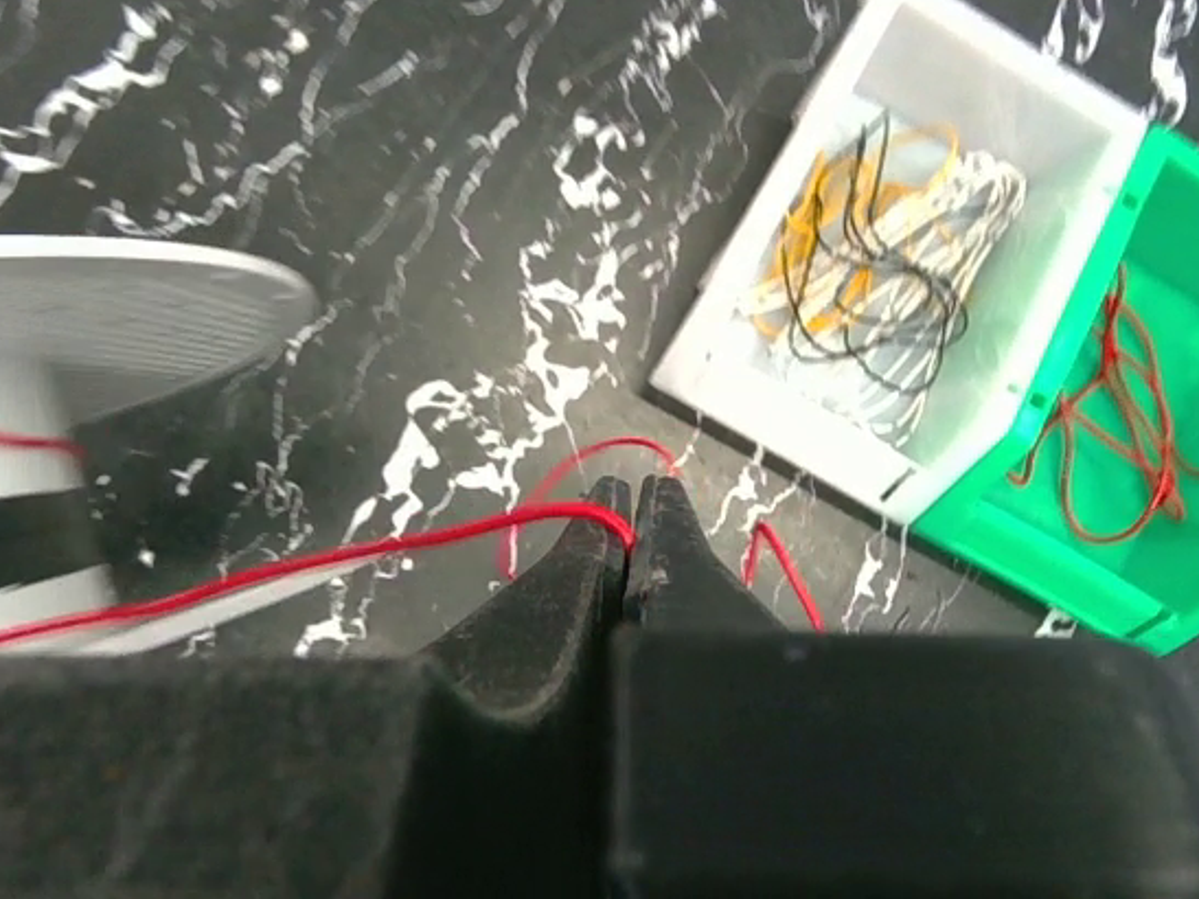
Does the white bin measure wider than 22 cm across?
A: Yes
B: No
B: No
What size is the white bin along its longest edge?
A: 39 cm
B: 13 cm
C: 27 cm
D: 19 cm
D: 19 cm
